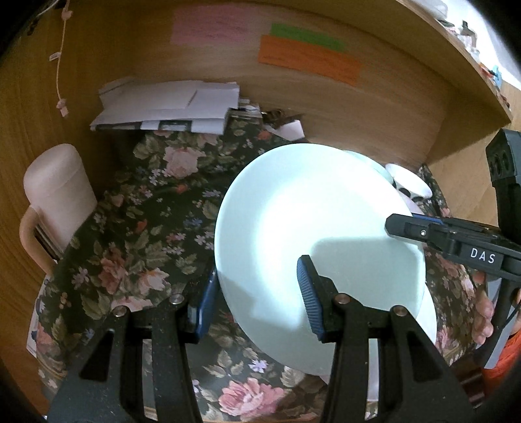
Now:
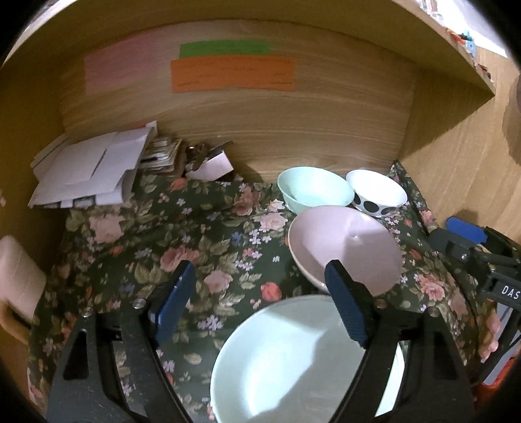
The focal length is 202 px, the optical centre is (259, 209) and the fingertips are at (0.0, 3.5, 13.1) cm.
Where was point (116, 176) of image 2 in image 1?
[219, 110]
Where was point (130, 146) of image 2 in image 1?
[224, 92]
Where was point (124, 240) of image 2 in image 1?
[191, 179]
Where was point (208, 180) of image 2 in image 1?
[286, 139]
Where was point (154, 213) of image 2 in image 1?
[235, 157]
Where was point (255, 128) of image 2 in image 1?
[321, 109]
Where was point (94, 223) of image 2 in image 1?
[169, 154]
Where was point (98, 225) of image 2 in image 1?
[173, 157]
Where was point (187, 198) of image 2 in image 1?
[267, 149]
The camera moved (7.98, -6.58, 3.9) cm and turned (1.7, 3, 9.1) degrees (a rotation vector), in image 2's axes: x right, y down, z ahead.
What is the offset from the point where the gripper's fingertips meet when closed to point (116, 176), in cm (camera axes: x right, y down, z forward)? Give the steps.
Match in image 1: (219, 110)
Lens distortion: too large to triangulate
Depth ≈ 17.9 cm
Right of the camera ≈ -15.9 cm
Down from the camera ≈ -3.6 cm
From the fingertips = (right, down, depth) - fingertips = (-15.9, -3.6, 17.9) - (0.0, 3.5, 13.1) = (-15.9, -7.1, 4.8) cm
Between the fingers? no
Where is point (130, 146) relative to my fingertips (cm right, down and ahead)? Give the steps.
Match in image 1: (224, 92)
Lens distortion: too large to triangulate
Depth ≈ 21.4 cm
Right of the camera ≈ -16.9 cm
Down from the camera ≈ -8.3 cm
From the fingertips = (right, down, depth) - fingertips = (-16.9, -8.3, 21.4) - (0.0, 3.5, 13.1) = (-16.9, -11.8, 8.3) cm
Between the fingers? no
